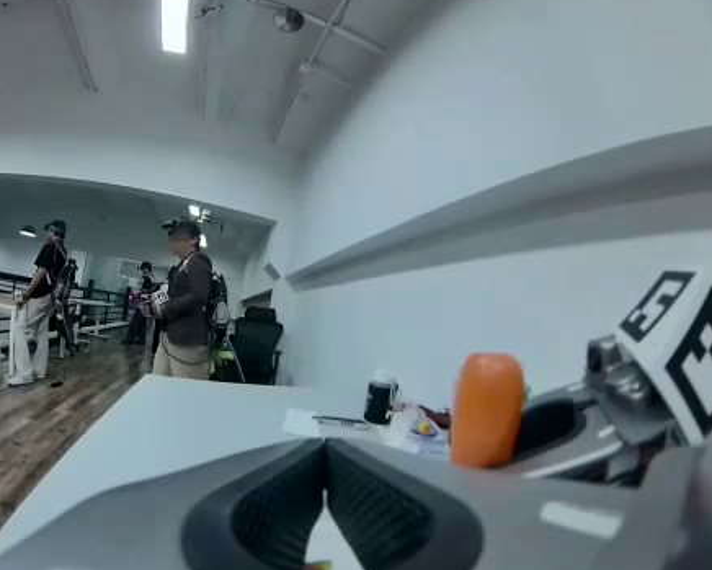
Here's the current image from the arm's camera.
How far do you reckon point (226, 417) is from point (296, 180), in feet?
9.6 feet.

How far do you reckon point (409, 347) is from point (360, 374), in feet?
1.3 feet.

How far do you reckon point (249, 190) is from point (410, 317), in feet?
7.8 feet.

Please report the distance between the lens and point (410, 317). Answer in feet.
3.6 feet.

Find the distance between point (360, 374) and the camera. Answer in feet.
4.2 feet.

How far away from the viewer does point (249, 190) sit, in feet?
8.3 feet.

